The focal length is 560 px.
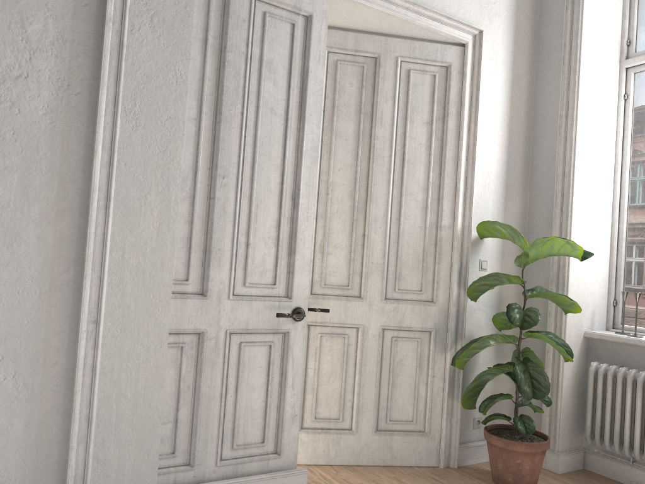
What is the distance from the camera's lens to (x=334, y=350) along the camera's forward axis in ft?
11.8

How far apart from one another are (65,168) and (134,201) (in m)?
0.32

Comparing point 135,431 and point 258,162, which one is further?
point 258,162

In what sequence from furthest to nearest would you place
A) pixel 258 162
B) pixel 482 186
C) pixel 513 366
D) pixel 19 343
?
pixel 482 186, pixel 513 366, pixel 258 162, pixel 19 343

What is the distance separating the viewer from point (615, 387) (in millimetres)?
3587

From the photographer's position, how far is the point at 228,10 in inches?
113

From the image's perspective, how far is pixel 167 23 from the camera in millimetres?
2695

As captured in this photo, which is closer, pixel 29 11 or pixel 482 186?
pixel 29 11

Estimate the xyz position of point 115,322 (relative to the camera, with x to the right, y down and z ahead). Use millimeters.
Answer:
(-955, 351, 2577)

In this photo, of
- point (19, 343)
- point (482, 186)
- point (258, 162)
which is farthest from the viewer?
point (482, 186)

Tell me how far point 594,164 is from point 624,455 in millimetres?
1953

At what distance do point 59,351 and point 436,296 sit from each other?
2.28 metres

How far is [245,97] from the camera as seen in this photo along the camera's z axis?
2930 mm

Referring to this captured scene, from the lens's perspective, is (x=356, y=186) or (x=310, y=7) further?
(x=356, y=186)

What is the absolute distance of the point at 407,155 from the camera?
370 cm

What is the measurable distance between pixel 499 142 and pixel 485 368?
5.20 ft

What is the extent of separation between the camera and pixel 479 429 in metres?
3.85

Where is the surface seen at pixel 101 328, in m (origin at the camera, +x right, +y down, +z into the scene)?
(-1.00, 0.37, 2.54)

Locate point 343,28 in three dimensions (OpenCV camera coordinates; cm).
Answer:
(14, -143, 366)

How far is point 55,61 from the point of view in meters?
2.44

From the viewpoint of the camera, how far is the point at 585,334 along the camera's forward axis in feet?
12.6

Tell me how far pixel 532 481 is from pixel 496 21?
9.95 feet

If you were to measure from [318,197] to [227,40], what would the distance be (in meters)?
1.14
